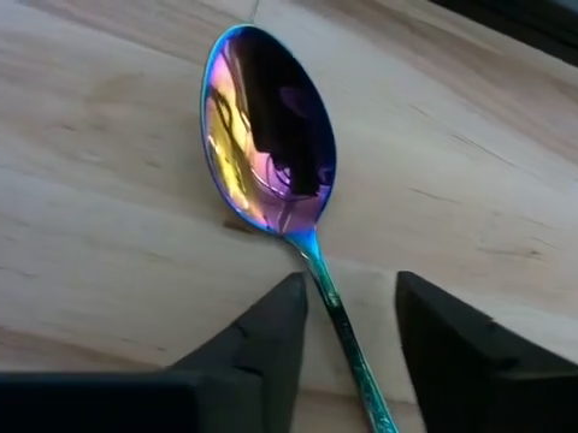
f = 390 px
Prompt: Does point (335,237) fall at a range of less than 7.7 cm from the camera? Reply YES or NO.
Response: NO

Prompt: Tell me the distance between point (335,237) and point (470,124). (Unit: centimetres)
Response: approximately 6.1 cm

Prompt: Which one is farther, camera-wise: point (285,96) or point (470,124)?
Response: point (470,124)

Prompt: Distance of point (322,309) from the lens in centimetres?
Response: approximately 10.8 cm

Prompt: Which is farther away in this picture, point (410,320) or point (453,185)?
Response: point (453,185)

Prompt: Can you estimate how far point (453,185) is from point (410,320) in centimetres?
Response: approximately 5.2 cm

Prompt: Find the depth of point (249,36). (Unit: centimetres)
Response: approximately 10.1 cm

